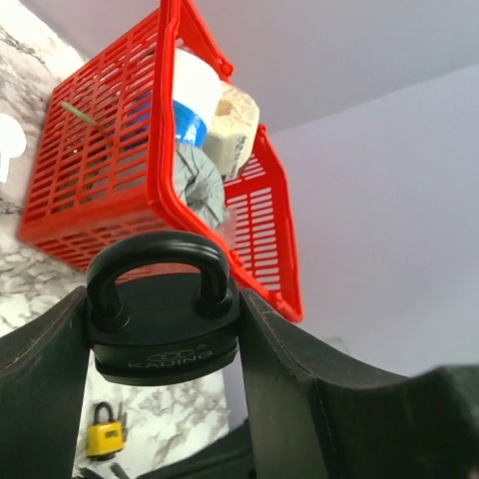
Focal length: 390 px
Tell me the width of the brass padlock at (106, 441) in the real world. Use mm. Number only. 48
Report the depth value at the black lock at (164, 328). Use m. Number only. 0.122
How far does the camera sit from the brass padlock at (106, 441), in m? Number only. 0.499
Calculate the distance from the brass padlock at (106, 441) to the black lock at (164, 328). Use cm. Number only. 45.1
